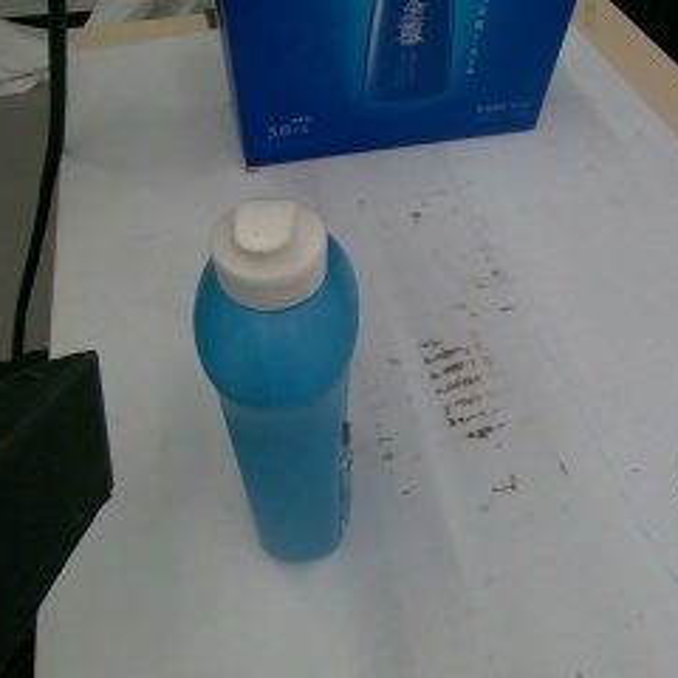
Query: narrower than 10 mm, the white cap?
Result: no
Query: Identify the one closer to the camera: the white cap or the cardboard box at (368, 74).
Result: Should be the white cap.
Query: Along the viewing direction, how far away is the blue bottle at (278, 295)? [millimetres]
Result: Roughly 167 mm from the viewpoint.
